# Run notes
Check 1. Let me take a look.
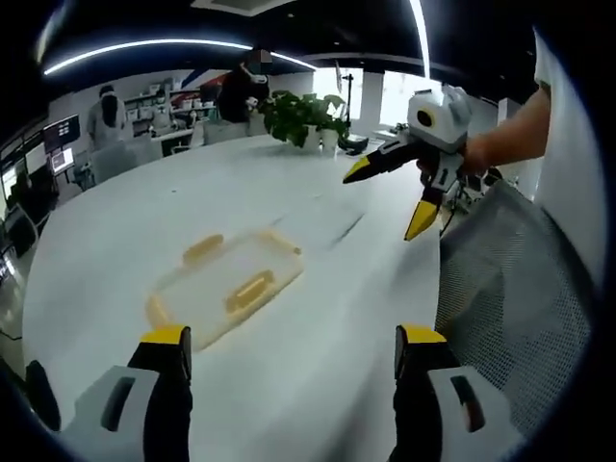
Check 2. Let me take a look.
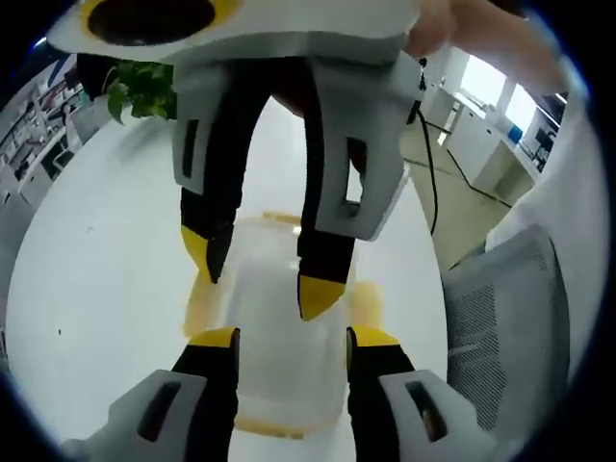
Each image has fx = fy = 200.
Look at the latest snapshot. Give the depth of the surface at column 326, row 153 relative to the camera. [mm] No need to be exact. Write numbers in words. Sixty-one millimetres.
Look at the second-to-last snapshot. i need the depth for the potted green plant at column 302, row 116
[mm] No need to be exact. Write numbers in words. Seven hundred nineteen millimetres.
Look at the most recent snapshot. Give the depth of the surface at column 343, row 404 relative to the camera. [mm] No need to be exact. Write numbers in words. One hundred fifty-four millimetres.
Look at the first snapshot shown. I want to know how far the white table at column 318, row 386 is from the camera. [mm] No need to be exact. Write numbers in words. One hundred thirty-nine millimetres.
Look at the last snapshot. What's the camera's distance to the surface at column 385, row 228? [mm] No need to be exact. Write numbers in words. Two hundred eighty-two millimetres.
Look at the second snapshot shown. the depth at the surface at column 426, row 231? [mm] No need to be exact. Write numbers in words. Two hundred eighty-eight millimetres.
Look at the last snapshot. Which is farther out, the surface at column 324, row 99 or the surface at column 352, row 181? The surface at column 352, row 181.
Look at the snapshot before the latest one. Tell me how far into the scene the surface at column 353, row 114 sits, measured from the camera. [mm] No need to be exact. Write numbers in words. Four thousand three hundred fifty-six millimetres.
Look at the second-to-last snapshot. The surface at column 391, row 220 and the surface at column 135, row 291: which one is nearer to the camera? The surface at column 135, row 291.
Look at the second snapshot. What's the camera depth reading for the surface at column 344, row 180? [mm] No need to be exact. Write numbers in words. Sixty-five millimetres.
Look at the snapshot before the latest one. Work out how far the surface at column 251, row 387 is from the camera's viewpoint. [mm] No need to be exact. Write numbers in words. One hundred thirty-four millimetres.
